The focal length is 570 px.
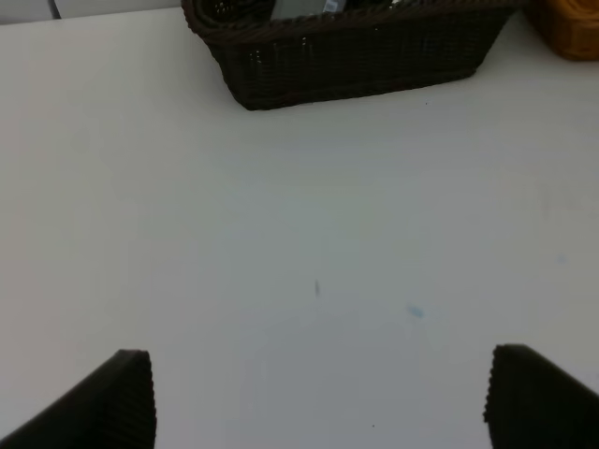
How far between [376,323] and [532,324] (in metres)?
0.114

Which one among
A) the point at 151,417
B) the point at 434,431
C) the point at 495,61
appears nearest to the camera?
the point at 151,417

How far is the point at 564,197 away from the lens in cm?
49.8

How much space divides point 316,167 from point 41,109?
283 millimetres

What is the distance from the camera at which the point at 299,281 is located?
444 mm

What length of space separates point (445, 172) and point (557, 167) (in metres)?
0.102

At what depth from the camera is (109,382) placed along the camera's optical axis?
0.103 m

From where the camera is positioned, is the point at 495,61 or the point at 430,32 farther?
the point at 495,61

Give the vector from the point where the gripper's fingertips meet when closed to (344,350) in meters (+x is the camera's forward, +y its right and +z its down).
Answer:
(0.283, 0.026, 0.058)

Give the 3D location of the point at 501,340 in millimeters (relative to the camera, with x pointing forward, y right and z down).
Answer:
(412, 142, 81)

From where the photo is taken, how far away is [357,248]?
464 mm

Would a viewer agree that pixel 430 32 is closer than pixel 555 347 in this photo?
No

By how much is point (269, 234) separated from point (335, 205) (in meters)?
0.065

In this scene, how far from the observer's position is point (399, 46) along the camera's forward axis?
1.682 feet

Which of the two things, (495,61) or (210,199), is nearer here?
(210,199)

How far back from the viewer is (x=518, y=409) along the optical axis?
10.8 centimetres

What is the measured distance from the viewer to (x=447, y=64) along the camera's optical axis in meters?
0.549

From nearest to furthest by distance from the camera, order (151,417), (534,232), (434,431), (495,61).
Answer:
(151,417)
(434,431)
(534,232)
(495,61)

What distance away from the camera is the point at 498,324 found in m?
0.420

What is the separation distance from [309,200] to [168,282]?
0.458 ft

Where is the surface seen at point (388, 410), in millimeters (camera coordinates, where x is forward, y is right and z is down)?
(380, 56, 121)

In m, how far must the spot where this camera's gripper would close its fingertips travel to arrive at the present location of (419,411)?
0.281

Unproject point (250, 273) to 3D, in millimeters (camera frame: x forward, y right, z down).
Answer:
(448, -43, 36)

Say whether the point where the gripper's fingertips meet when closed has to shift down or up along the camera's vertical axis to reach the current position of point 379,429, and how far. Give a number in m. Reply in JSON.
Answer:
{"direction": "down", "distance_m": 0.101}

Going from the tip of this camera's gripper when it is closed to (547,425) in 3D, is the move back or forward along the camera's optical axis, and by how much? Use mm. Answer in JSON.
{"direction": "back", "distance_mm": 27}

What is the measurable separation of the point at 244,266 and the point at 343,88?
0.214m

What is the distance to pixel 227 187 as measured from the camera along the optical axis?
506 mm
